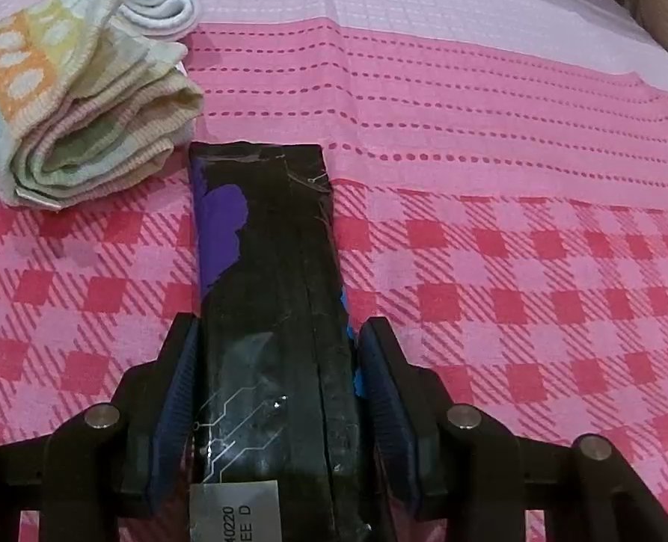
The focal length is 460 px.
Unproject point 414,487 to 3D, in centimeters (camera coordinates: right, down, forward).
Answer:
(1.4, 3.7, 7.1)

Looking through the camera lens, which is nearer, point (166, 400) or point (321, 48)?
point (166, 400)

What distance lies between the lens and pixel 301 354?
112mm

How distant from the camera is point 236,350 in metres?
0.11

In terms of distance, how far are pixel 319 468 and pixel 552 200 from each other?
0.14 meters

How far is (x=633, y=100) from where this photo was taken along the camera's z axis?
245mm

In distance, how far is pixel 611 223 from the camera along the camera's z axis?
175 mm

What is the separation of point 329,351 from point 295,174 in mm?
67

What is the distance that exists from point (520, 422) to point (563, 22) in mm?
330

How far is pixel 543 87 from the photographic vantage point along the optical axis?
0.761ft

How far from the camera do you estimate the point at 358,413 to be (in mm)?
105

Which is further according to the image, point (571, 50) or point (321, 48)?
point (571, 50)

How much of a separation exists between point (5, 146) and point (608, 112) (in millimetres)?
298

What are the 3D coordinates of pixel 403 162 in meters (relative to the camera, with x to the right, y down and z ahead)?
(0.028, -0.042, 0.179)

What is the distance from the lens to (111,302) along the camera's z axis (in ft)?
0.42

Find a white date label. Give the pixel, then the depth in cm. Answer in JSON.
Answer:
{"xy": [238, 537], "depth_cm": 8.2}

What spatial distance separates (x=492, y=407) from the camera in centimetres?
12.5

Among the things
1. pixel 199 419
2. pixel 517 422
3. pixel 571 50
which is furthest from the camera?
pixel 571 50
